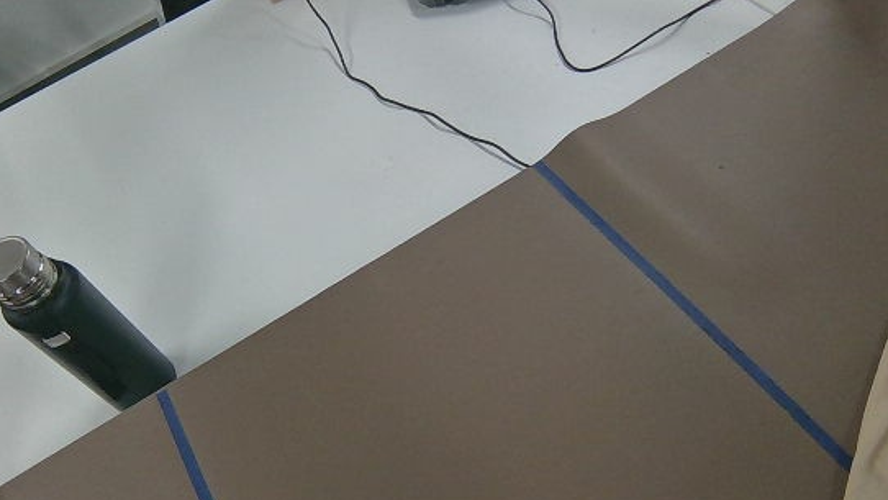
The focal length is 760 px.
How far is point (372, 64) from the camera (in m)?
1.009
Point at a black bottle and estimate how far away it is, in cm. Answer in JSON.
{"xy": [71, 331], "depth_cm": 63.8}
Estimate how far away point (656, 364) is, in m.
0.587
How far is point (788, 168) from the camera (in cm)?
66.3
